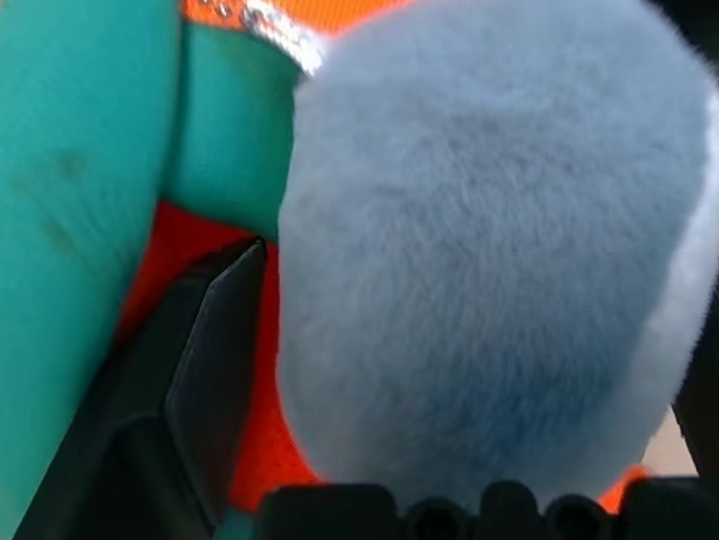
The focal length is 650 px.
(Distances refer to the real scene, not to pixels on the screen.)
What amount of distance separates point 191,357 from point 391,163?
3.7 cm

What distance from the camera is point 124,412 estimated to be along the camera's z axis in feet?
0.266

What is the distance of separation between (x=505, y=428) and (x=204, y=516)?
43 mm

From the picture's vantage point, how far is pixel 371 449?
8.7 cm

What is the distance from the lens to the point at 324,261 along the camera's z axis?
0.283 feet

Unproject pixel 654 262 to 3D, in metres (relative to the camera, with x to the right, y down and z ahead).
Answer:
(0.037, -0.001, 0.078)

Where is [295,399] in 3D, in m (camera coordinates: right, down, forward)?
(-0.009, 0.018, 0.091)

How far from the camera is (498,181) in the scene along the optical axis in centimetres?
8.0

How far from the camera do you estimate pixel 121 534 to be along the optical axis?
3.13 inches

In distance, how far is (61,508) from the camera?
7.2cm

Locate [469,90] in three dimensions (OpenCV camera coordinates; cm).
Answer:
(1.4, -2.3, 8.1)

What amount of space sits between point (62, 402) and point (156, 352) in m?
0.014

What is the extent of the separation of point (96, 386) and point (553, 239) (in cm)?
6.2

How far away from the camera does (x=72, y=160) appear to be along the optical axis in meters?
0.085

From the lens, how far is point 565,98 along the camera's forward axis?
8.0 centimetres

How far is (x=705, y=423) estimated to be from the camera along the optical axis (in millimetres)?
93

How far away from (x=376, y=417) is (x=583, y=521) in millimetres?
29

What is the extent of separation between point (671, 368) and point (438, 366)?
0.097 feet
